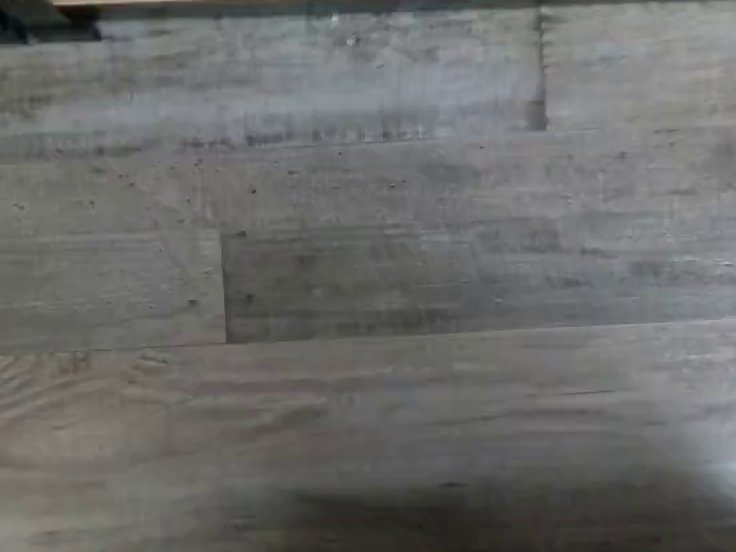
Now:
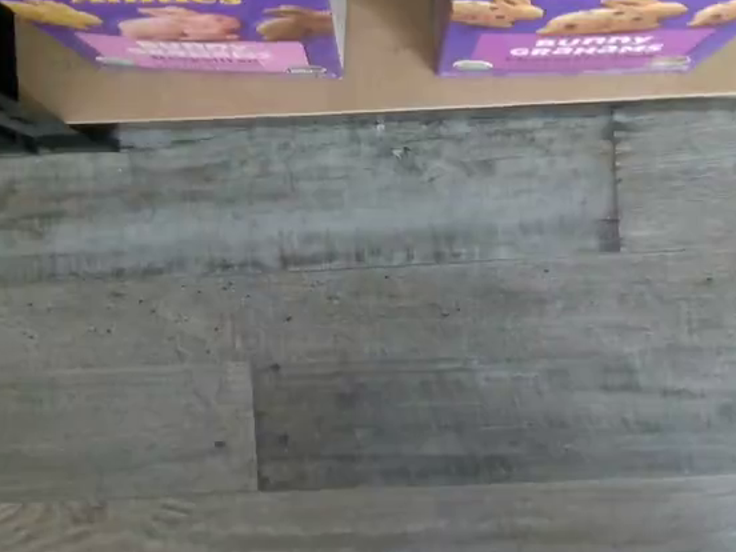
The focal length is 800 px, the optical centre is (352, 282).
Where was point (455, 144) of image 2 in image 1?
[401, 35]
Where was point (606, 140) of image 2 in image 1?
[534, 31]
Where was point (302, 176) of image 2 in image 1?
[264, 63]
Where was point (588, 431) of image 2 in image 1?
[517, 287]
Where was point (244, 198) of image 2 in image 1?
[213, 82]
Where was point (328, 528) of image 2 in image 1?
[289, 375]
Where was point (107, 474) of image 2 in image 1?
[92, 329]
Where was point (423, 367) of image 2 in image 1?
[372, 233]
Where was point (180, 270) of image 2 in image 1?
[156, 147]
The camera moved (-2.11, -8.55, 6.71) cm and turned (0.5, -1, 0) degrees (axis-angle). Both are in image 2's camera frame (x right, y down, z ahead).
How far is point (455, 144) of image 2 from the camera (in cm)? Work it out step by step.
Same point in image 1: (401, 35)
Lens distortion: small
With the camera's turn undone = (401, 35) rotated by (-0.5, 1, 0) degrees = (415, 42)
Shift in y = 42 - 144 = -102 px
Pixels from centre = 42 - 282 = -240 px
Depth = (focal length × move down - pixels from centre × move ahead) / shift = (800 × (-8.55) - (-240) × 6.71) / (-102) = (-6840 - (-1610.4)) / (-102) = -5229.6 / (-102) = 51.3 cm
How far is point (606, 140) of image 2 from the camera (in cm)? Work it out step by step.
Same point in image 1: (534, 31)
Lens distortion: small
With the camera's turn undone = (534, 31) rotated by (-0.5, 1, 0) degrees = (548, 38)
Shift in y = 38 - 140 = -102 px
Pixels from centre = 38 - 282 = -244 px
Depth = (focal length × move down - pixels from centre × move ahead) / shift = (800 × (-8.55) - (-244) × 6.71) / (-102) = (-6840 - (-1637.24)) / (-102) = -5202.76 / (-102) = 51.0 cm
